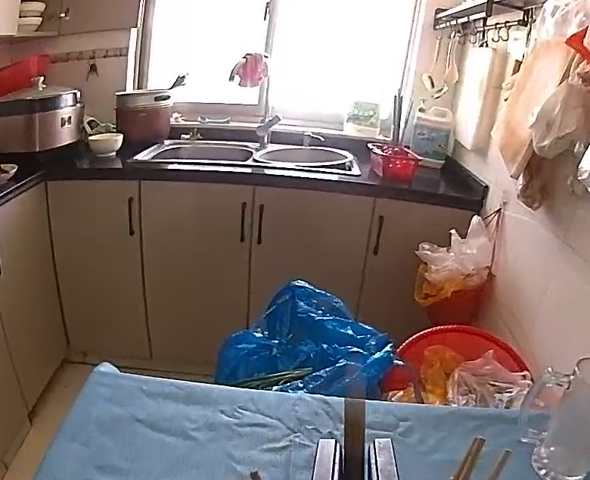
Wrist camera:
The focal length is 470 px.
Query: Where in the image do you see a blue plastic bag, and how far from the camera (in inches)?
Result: x=307, y=340, 36.0 in
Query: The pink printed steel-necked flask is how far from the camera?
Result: This photo doesn't show any pink printed steel-necked flask.
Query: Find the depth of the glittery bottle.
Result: I don't see a glittery bottle.
